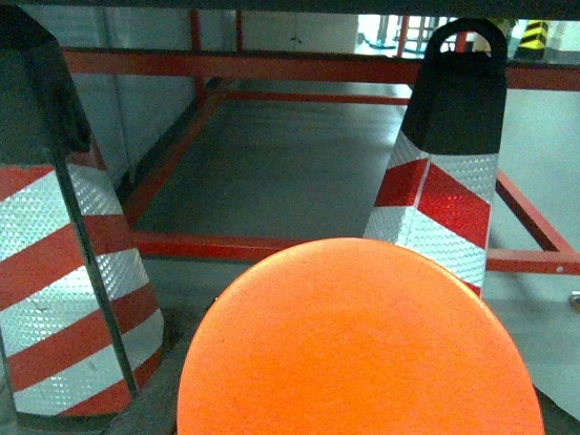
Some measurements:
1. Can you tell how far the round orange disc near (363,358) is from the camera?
The image puts the round orange disc near (363,358) at a depth of 6.2 centimeters.
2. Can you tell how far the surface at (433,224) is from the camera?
The image puts the surface at (433,224) at a depth of 55.7 centimeters.
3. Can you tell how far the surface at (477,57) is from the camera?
The image puts the surface at (477,57) at a depth of 50.8 centimeters.
